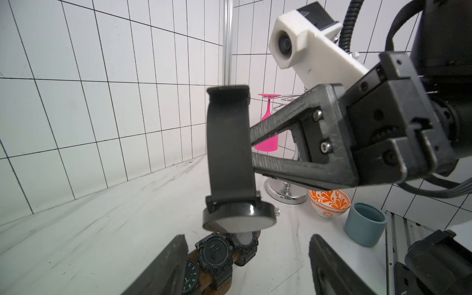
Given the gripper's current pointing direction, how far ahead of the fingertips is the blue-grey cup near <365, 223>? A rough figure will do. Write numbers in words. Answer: Twenty centimetres.
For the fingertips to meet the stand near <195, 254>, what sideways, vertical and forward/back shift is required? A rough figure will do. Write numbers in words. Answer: Left seven centimetres, then down fifteen centimetres, then forward nine centimetres.
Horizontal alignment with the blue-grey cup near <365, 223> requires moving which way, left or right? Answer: Right.
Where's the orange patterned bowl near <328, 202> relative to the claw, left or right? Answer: Right.
